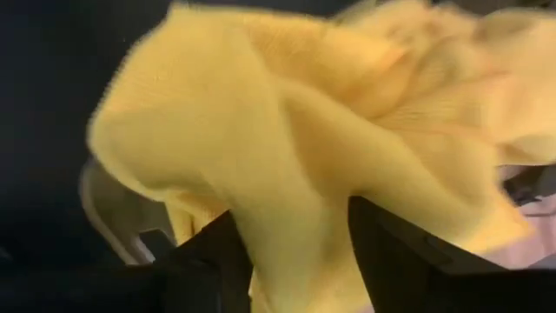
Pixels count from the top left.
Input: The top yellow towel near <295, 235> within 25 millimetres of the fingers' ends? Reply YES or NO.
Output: YES.
